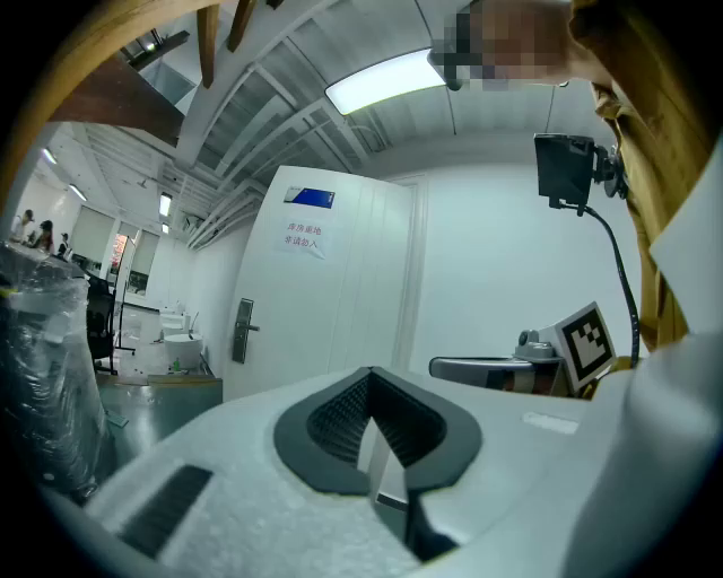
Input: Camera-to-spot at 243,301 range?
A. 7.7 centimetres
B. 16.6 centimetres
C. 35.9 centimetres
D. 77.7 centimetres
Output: D. 77.7 centimetres
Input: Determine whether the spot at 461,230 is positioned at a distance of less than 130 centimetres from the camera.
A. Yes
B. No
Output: A. Yes
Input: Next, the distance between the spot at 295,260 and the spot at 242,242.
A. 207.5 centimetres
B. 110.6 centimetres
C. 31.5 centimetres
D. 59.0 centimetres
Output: A. 207.5 centimetres
